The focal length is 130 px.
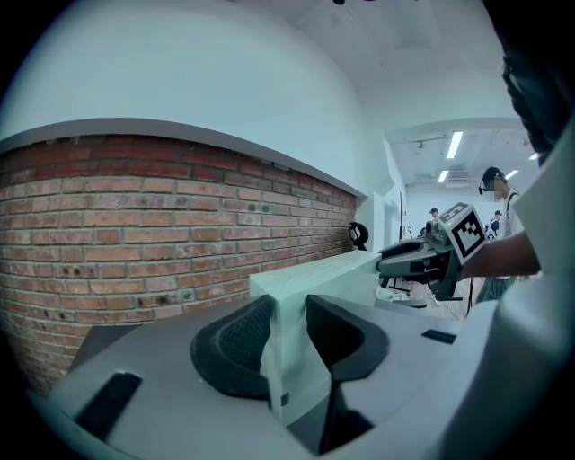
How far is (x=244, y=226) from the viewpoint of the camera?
580mm

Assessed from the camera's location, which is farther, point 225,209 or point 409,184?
point 409,184

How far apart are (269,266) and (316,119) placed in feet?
2.910

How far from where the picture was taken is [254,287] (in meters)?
0.114

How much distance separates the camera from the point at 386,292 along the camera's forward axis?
36.16 inches

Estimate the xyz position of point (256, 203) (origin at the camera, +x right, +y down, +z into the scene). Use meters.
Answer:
(-0.144, -0.118, 0.613)

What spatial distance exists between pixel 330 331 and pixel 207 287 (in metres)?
0.563

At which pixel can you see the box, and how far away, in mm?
(323, 274), 126 mm

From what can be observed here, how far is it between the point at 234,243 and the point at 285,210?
0.316m

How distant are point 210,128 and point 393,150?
13.383ft

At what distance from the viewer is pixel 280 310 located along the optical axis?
0.094m

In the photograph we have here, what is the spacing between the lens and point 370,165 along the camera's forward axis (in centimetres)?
116.3

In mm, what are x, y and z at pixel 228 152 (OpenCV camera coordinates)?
(-253, -328, 509)

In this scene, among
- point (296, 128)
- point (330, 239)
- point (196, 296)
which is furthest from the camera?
point (330, 239)

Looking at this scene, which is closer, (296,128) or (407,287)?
(296,128)

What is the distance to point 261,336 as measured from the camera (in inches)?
3.24

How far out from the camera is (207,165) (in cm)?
46.1

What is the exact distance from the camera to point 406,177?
3.842m
